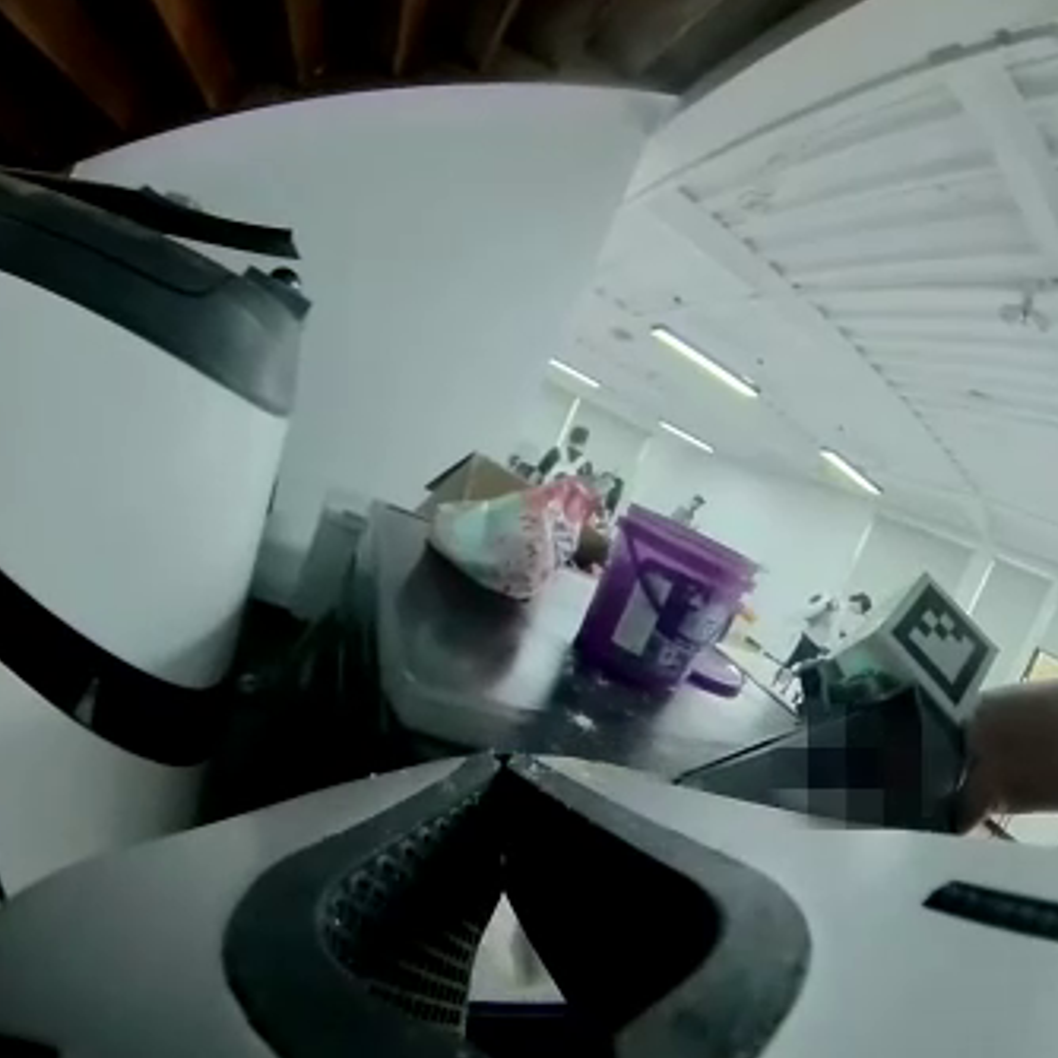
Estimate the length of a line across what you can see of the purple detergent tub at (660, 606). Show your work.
True size ≈ 14.1 cm
Opposite edges: (599, 580), (720, 634)
Size in the image = sqrt((720 - 599)^2 + (634 - 580)^2) = 133 px
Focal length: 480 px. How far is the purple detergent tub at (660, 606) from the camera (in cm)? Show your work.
Distance from the camera = focal length * true size / size in the image = 480 * 14.1 / 133 = 50.9 cm
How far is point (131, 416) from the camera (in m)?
0.290
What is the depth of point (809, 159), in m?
1.476
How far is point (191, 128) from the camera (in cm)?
107.3
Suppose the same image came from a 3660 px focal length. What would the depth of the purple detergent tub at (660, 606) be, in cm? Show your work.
Distance from the camera = focal length * true size / size in the image = 3660 * 14.1 / 133 = 388.0 cm
